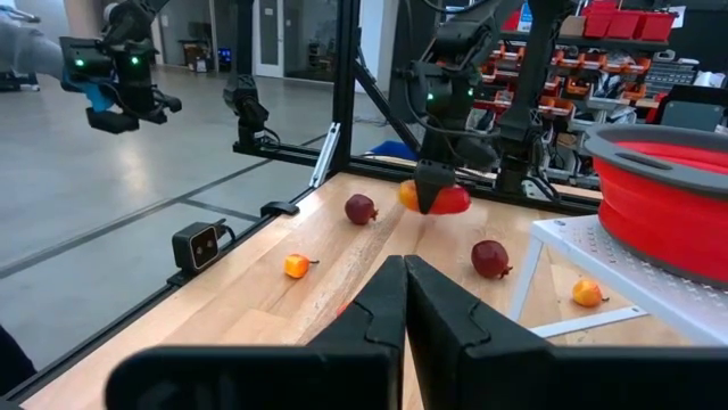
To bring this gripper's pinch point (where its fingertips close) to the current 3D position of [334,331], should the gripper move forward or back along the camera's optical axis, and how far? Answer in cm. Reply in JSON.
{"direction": "back", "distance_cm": 4.7}

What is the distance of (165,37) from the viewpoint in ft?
17.593

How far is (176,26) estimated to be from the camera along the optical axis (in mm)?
5330

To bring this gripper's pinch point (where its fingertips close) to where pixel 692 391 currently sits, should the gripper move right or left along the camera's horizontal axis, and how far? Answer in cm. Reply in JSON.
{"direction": "right", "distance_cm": 2.1}

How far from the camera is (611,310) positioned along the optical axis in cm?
43.9

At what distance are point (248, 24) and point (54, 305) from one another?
59.48 inches

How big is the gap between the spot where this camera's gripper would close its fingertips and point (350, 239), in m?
0.447

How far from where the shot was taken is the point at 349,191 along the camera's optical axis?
72.7cm

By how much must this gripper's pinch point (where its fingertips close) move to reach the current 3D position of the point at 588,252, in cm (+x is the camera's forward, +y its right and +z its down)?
(17.5, 16.3, 1.6)

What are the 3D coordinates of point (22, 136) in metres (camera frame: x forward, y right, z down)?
(3.460, -3.266, -0.688)

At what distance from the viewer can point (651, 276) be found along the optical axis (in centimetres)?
25.7

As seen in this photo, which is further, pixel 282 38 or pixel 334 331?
pixel 282 38

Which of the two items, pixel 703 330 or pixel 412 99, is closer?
pixel 703 330

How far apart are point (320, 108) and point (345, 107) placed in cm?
435.3

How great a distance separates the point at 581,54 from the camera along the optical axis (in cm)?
206.1

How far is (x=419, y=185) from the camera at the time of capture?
1.873 ft

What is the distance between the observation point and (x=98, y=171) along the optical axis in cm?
286.5

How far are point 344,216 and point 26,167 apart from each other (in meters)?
3.403

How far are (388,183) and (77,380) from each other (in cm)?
59.5

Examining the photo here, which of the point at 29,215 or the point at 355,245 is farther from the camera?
the point at 29,215

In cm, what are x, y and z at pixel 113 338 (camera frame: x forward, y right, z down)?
(34.5, -23.9, 12.3)

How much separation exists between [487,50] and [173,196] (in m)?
2.587

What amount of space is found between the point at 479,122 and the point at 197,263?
221.6cm

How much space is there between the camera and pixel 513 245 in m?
0.574

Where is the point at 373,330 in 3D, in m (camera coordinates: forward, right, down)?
(0.062, 0.001, 0.021)

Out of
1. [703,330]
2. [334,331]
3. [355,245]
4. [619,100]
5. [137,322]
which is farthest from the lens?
[619,100]

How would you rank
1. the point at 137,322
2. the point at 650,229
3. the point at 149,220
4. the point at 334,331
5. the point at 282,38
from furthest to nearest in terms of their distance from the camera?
the point at 282,38, the point at 149,220, the point at 137,322, the point at 650,229, the point at 334,331
